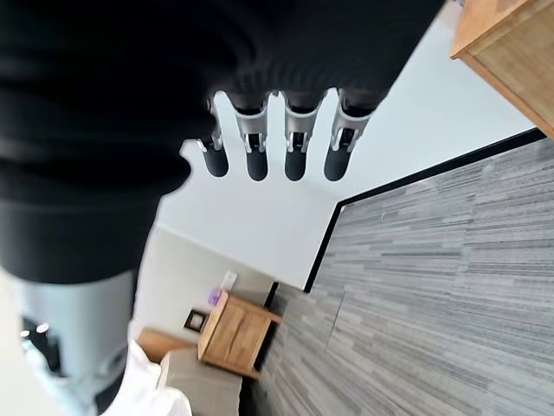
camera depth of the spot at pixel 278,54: 6.6 centimetres
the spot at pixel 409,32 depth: 6.9 centimetres
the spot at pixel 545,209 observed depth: 64.8 centimetres
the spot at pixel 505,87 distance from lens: 49.1 centimetres
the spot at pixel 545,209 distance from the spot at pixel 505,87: 35.5 centimetres
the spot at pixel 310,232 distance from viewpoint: 156.7 centimetres
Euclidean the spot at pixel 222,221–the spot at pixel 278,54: 137.9 centimetres
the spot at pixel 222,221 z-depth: 142.6 centimetres
